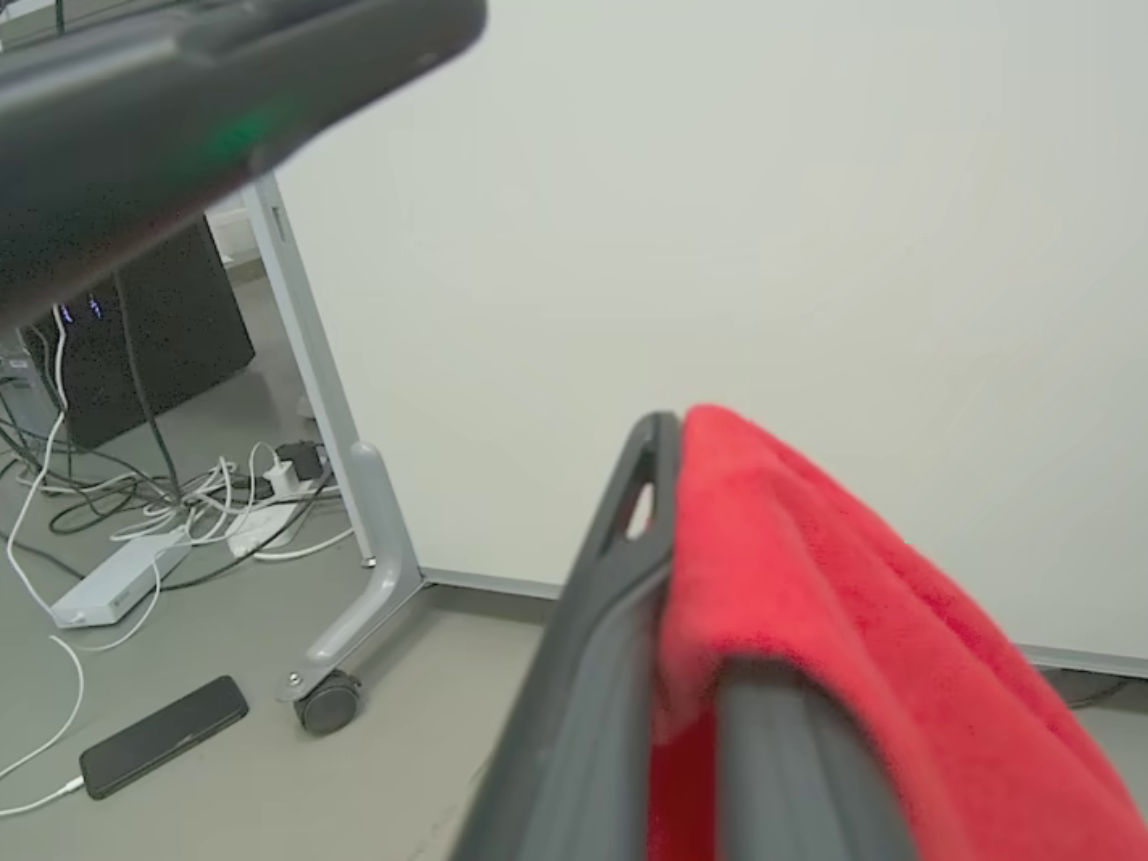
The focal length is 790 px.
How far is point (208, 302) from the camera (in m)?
2.030
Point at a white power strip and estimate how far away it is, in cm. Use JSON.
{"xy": [113, 589], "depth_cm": 109.3}
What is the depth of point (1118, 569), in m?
0.627
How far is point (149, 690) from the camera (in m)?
0.926
